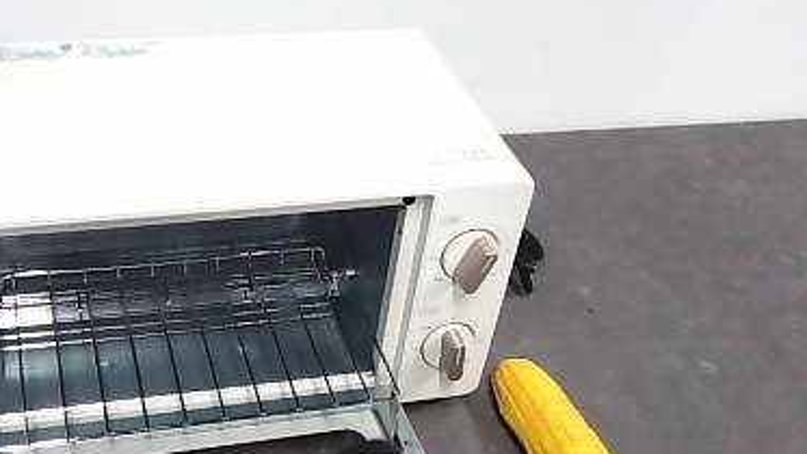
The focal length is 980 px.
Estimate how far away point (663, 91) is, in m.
1.028
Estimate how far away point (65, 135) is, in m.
0.568
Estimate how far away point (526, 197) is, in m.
0.573
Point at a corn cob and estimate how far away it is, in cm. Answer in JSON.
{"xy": [548, 433], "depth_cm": 65.6}
